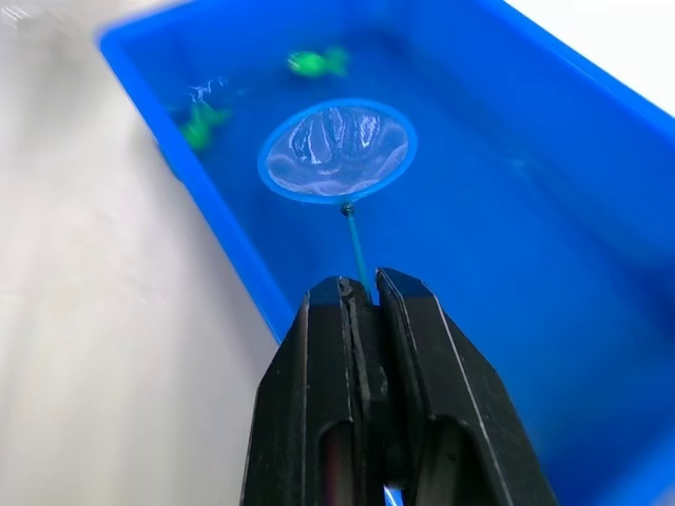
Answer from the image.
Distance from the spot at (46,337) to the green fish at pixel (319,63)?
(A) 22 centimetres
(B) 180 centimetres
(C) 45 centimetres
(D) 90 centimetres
(A) 22 centimetres
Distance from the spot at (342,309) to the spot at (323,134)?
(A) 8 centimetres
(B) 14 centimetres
(B) 14 centimetres
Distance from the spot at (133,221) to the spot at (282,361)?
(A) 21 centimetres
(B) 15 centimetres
(A) 21 centimetres
